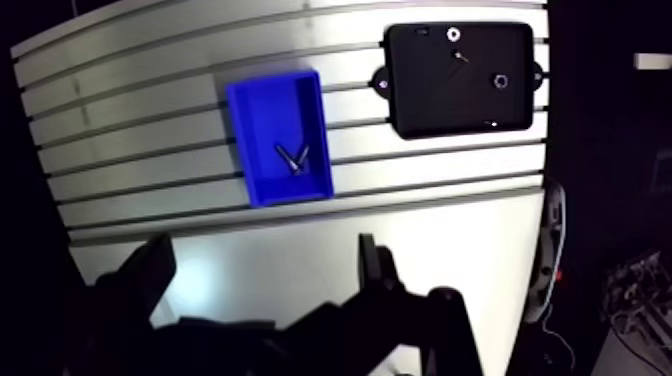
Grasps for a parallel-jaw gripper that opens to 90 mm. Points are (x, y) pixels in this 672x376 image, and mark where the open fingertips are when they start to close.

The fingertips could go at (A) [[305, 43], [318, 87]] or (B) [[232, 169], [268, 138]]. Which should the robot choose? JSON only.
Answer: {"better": "B", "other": "finger_hits_object"}

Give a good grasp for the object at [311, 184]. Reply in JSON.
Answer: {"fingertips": [[230, 142], [264, 142]]}

